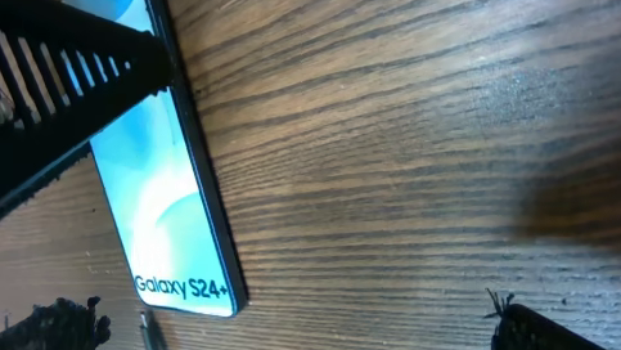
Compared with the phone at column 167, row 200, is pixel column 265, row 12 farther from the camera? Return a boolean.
False

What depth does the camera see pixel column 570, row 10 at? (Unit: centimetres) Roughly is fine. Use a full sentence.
Pixel column 570, row 10 appears at a camera distance of 10 cm.

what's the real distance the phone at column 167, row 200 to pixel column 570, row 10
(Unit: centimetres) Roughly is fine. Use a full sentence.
Between the phone at column 167, row 200 and pixel column 570, row 10, the distance is 16 cm.

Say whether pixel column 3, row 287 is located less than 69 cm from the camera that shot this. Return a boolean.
True

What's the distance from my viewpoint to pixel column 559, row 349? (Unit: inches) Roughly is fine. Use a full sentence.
The distance between the lens and pixel column 559, row 349 is 3 in.

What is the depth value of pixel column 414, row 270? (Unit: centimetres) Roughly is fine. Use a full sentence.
From the viewpoint of this photo, pixel column 414, row 270 is 14 cm away.

